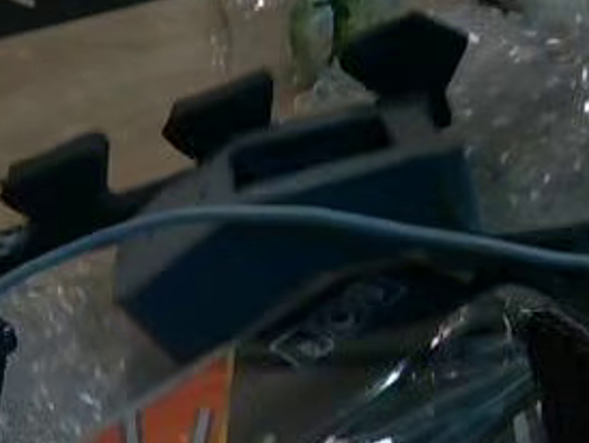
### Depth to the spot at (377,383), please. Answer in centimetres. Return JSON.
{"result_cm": 20.6}

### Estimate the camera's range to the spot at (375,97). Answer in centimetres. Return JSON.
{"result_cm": 27.3}

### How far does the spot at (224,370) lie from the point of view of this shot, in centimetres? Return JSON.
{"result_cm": 21.3}

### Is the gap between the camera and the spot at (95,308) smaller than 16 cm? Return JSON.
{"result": false}

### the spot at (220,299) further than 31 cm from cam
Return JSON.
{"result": false}

